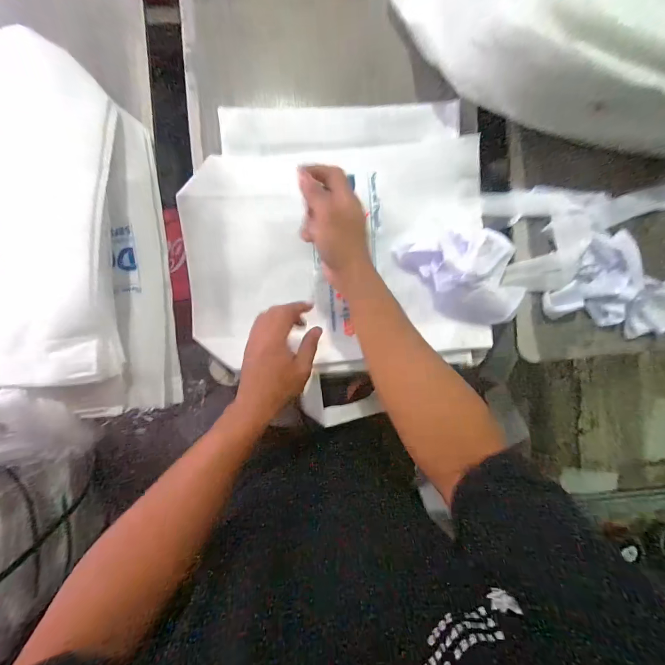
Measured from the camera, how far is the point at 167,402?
1.458ft

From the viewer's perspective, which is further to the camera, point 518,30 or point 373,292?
point 518,30

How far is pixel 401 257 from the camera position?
1.503ft

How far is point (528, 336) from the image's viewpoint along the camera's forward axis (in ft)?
1.600

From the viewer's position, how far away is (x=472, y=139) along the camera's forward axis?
0.452m

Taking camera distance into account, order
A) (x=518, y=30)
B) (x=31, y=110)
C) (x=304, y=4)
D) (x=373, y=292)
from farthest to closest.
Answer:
1. (x=304, y=4)
2. (x=31, y=110)
3. (x=518, y=30)
4. (x=373, y=292)

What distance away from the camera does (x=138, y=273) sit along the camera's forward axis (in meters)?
0.449

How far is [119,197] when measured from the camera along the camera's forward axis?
43.6 cm

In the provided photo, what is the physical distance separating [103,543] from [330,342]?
1.023 feet

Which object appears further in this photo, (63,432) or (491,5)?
(63,432)

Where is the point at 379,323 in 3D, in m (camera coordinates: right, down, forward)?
(0.046, -0.009, 0.324)

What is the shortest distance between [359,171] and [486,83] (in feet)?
0.613

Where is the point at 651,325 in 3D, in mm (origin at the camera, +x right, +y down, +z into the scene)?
(472, -11, 482)

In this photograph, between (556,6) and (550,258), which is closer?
(556,6)

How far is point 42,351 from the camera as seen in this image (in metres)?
0.378

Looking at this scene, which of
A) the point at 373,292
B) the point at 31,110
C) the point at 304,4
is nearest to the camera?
the point at 373,292

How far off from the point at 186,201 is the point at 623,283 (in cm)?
61.0

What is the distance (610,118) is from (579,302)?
0.270m

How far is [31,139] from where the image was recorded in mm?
413

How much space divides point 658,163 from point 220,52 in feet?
2.158

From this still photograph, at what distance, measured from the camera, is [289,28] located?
1.560 ft

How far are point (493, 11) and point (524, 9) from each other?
0.035 m

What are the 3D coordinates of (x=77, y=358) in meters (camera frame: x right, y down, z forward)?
(-0.301, 0.030, 0.385)
